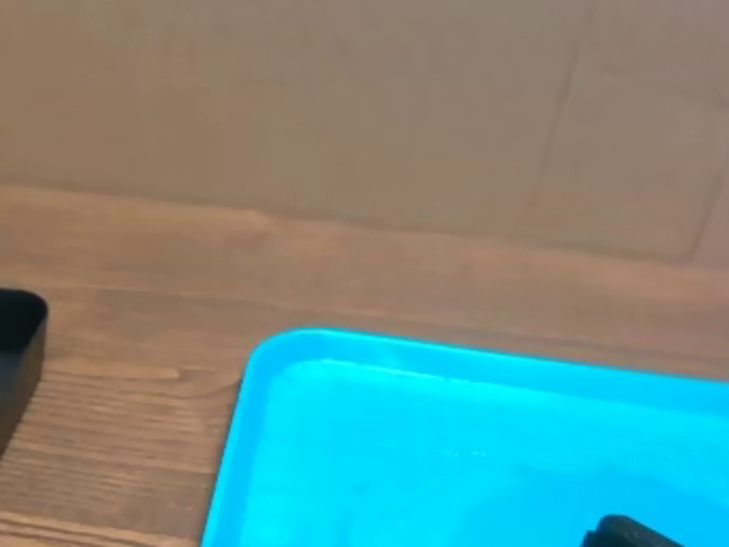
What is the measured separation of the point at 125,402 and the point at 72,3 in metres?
0.37

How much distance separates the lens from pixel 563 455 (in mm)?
384

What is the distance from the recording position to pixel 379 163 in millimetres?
612

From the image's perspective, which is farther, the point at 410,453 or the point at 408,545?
the point at 410,453

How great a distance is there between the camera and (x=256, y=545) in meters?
0.29

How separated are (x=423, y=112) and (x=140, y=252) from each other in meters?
0.26

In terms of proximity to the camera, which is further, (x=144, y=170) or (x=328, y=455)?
(x=144, y=170)

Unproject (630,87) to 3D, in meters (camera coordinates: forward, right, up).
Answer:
(0.592, 0.207, 0.147)

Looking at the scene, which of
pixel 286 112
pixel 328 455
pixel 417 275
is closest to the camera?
pixel 328 455

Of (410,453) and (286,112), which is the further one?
(286,112)

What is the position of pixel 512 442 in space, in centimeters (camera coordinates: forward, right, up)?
(38.5, 7.8, -9.2)

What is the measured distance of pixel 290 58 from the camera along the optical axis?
0.57 meters

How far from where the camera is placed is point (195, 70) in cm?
57.3

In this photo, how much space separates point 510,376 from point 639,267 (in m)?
0.25

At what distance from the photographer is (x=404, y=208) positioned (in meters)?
0.63

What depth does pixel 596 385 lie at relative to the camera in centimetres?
43.6

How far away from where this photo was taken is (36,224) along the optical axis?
53.1 centimetres

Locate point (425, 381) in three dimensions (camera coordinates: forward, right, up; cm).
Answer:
(42.2, 3.5, -6.5)

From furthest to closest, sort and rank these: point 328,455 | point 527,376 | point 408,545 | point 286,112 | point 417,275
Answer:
1. point 286,112
2. point 417,275
3. point 527,376
4. point 328,455
5. point 408,545

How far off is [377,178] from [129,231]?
0.22 metres

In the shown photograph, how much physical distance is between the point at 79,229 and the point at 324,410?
0.28m

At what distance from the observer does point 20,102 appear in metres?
0.58

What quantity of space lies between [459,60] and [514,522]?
1.240 feet
